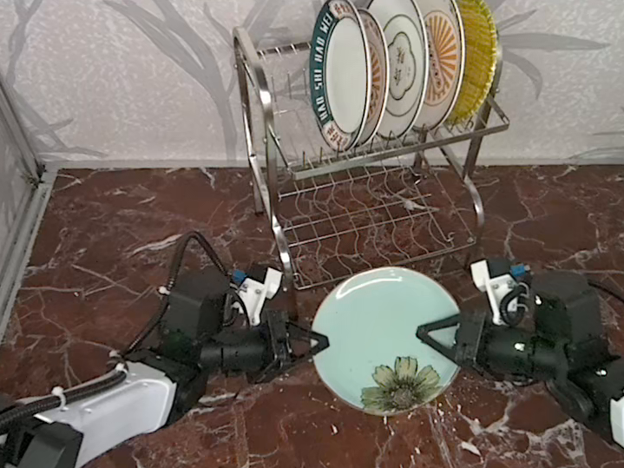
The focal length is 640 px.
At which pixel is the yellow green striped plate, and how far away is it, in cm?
(477, 32), 85.0 cm
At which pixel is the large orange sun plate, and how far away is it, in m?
(440, 18), 0.845 m
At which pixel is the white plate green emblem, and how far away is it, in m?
(401, 16), 0.842 m
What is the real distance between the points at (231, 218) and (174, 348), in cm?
47.2
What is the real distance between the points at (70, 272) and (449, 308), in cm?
63.9
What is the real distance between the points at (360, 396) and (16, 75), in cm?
81.1
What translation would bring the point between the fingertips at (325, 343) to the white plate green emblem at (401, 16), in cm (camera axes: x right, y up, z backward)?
9.9, 43.2, 0.2
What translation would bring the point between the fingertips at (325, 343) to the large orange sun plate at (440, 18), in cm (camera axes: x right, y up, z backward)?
15.2, 42.9, -0.1
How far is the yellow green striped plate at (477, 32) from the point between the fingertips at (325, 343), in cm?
45.9
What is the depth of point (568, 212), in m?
1.180
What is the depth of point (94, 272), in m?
1.080
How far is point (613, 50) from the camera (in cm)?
109.8
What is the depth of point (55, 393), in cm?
51.2
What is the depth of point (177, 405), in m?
0.671
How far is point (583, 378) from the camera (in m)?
0.643
